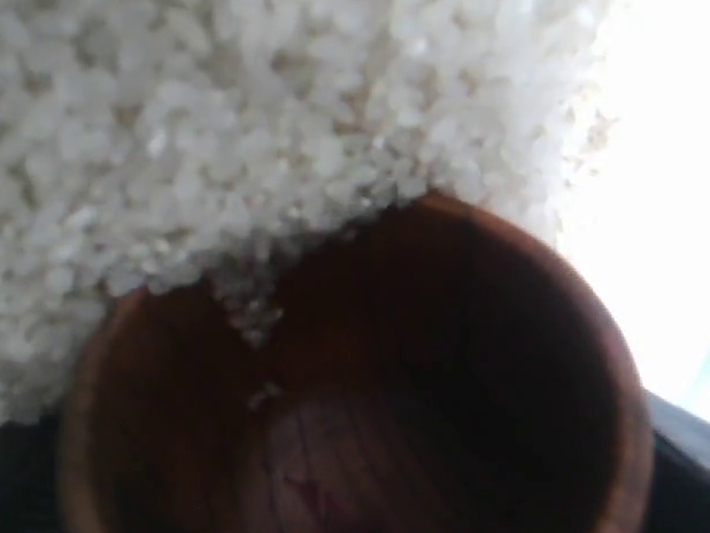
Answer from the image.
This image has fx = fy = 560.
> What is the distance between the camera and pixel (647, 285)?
0.243 m
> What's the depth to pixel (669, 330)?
0.287 m
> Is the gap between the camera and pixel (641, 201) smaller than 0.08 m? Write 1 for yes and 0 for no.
0
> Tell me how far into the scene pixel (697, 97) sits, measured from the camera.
0.187 m
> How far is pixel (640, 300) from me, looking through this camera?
0.247 m
